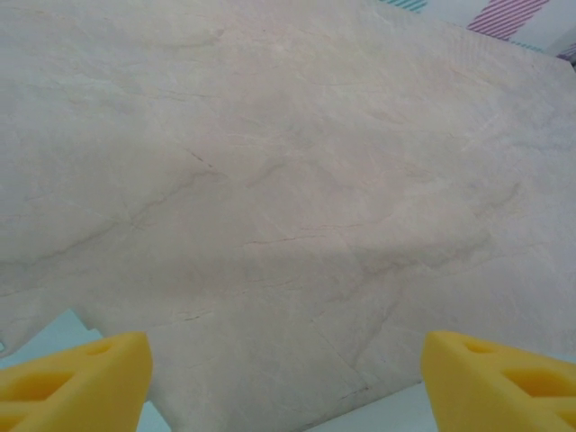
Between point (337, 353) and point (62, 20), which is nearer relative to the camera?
point (337, 353)

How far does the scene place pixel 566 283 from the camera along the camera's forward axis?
1.160 feet

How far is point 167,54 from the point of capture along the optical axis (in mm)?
288

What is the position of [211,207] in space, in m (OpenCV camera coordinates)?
(-0.050, -0.007, 0.250)

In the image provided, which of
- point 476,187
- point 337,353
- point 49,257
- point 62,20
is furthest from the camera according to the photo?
point 476,187

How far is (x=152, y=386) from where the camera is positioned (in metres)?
0.195

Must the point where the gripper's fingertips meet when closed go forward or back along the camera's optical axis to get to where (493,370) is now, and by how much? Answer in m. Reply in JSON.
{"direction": "back", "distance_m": 0.024}

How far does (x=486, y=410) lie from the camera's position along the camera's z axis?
0.066m

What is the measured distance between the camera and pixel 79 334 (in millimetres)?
175

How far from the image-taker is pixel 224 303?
227 mm

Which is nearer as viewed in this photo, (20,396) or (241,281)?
(20,396)

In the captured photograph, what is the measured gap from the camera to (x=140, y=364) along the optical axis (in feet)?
0.290

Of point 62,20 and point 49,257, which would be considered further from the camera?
point 62,20

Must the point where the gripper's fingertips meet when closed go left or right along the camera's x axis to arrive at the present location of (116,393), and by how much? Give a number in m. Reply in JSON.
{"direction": "left", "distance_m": 0.037}

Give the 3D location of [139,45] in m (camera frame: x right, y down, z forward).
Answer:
(-0.116, -0.138, 0.281)

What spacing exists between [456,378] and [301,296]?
174mm

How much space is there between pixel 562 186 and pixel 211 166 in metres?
0.420

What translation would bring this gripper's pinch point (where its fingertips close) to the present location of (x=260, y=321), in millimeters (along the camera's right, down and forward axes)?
(-15, 33, 138)

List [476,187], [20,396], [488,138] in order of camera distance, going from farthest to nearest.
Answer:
[488,138] → [476,187] → [20,396]

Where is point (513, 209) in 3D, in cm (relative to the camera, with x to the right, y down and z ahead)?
(24.3, -0.8, 37.0)

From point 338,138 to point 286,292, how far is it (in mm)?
152

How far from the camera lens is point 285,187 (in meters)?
0.278

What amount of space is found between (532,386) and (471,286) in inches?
10.34

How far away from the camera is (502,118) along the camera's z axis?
431 mm

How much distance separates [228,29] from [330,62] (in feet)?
0.347

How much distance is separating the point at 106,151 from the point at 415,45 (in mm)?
375

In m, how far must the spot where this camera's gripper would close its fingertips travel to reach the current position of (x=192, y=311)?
0.140
